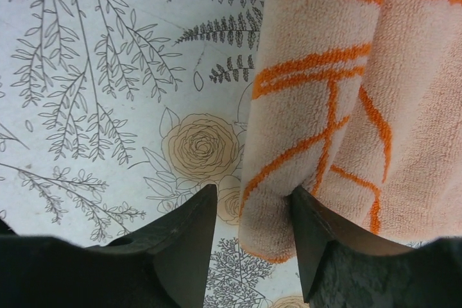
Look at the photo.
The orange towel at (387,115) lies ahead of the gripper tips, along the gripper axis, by 18 millimetres.
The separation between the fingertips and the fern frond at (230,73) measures 61 millimetres.
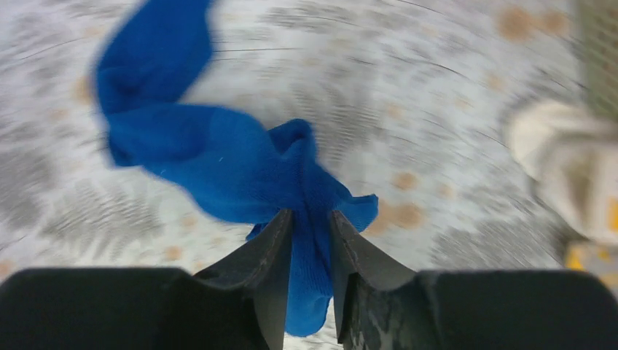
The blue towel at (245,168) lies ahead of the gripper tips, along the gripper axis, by 111 millimetres.
